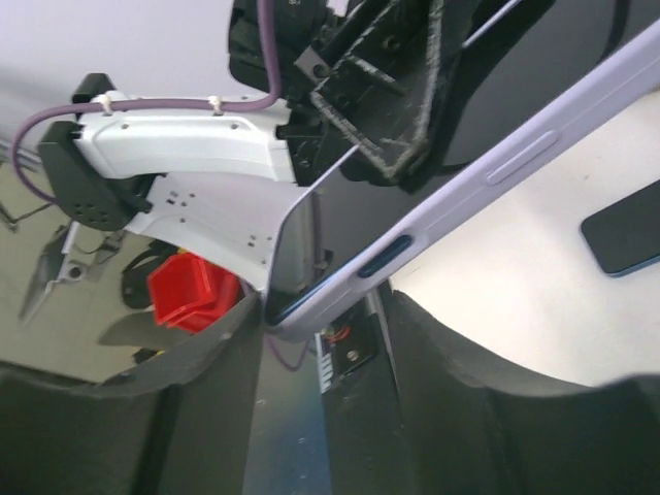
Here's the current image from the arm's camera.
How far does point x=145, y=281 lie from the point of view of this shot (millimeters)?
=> roughly 2839 millimetres
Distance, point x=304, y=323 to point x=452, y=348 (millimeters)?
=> roughly 46 millimetres
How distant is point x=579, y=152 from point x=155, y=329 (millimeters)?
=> roughly 2065 millimetres
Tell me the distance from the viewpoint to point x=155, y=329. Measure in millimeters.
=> roughly 2061 millimetres
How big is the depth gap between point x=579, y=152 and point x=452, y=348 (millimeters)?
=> roughly 353 millimetres
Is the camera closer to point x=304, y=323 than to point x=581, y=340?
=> yes
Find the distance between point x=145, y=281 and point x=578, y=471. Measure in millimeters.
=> roughly 3107 millimetres
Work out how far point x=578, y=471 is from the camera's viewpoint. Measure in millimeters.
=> roughly 40 millimetres
